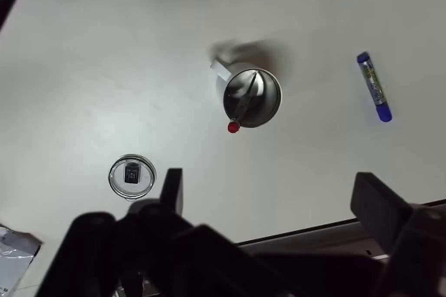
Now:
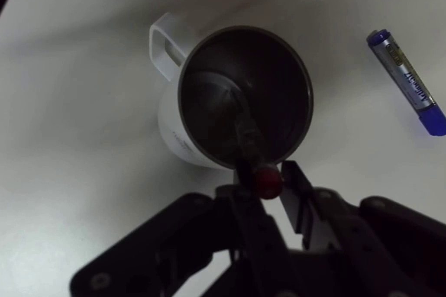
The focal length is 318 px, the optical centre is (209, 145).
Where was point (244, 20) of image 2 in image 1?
[282, 37]
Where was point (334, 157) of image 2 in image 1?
[314, 121]
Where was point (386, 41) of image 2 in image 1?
[365, 62]
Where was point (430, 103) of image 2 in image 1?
[382, 102]
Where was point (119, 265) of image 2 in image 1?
on the gripper
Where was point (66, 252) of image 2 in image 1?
[173, 138]
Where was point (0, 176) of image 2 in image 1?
[151, 101]
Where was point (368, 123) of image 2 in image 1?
[341, 106]
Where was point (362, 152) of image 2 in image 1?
[332, 121]
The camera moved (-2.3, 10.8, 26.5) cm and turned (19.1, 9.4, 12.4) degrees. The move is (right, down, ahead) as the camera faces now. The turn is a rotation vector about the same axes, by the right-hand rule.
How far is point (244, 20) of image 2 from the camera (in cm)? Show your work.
Match in image 1: (282, 37)
Lens distortion: small
Corrected for the turn = (282, 37) rotated by (-19.1, -9.4, -12.4) degrees = (214, 141)
Shift in y = 141 - 20 = 121 px
Pixels from centre = 141 - 145 = -4 px
Depth = (focal length * move down - pixels from centre * move ahead) / shift = (318 * 10.8 - (-4) * 26.5) / 121 = (3434.4 - (-106)) / 121 = 3540.4 / 121 = 29.3 cm
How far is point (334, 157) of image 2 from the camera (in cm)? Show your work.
Match in image 1: (314, 121)
Lens distortion: small
Corrected for the turn = (314, 121) rotated by (-19.1, -9.4, -12.4) degrees = (264, 211)
Shift in x = 264 - 334 = -70 px
Pixels from centre = 264 - 209 = 55 px
Depth = (focal length * move right - pixels from centre * move ahead) / shift = (318 * (-2.3) - 55 * 26.5) / (-70) = (-731.4 - 1457.5) / (-70) = -2188.9 / (-70) = 31.3 cm
